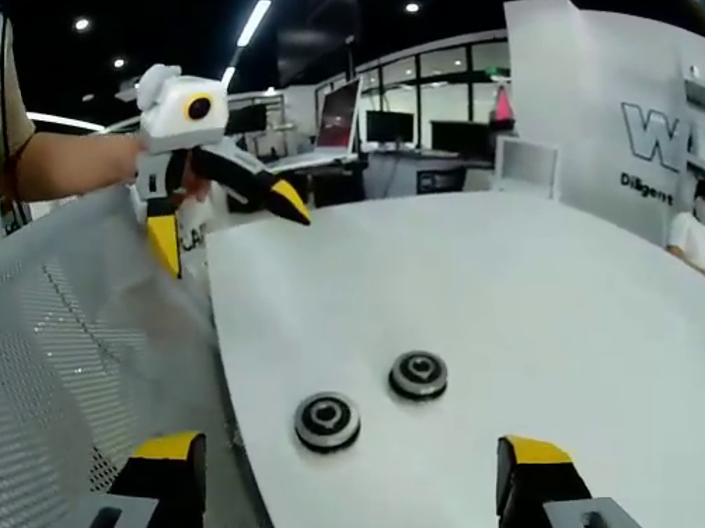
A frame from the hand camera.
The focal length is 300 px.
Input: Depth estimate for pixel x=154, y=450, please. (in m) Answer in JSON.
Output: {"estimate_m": 0.073}
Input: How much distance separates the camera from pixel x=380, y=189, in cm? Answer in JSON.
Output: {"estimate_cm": 228.2}
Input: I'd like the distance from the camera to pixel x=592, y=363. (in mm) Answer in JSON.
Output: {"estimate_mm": 211}
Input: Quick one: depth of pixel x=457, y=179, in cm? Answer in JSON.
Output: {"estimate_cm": 211.8}
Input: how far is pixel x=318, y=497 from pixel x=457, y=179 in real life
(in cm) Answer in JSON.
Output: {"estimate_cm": 229.2}
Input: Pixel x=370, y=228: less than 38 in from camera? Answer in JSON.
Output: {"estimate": true}
